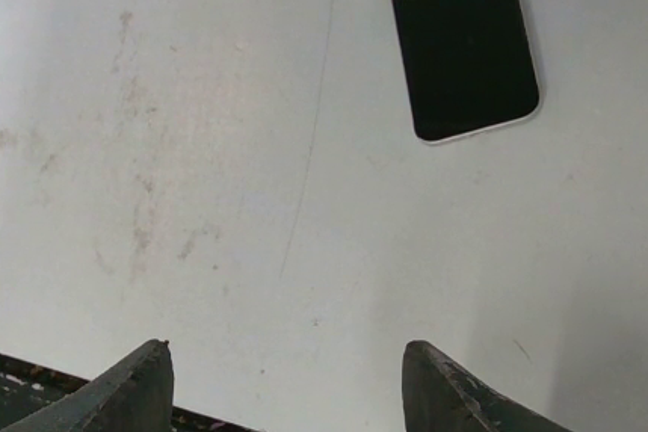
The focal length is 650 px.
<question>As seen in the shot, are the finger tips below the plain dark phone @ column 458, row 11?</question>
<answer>Yes.</answer>
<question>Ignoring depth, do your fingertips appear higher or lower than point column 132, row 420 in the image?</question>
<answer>Higher.</answer>
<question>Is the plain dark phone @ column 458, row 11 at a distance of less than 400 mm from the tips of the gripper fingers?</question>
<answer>Yes.</answer>
